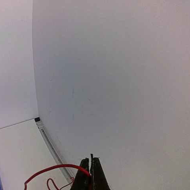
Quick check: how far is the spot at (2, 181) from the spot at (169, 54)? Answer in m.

0.708 meters

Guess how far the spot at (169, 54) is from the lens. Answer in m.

0.142 meters

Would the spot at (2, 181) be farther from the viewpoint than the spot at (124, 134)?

yes

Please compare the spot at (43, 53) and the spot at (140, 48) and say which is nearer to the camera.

the spot at (140, 48)

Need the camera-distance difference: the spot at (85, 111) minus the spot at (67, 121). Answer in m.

-0.103 meters

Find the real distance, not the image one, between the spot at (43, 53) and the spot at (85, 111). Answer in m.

0.307 meters

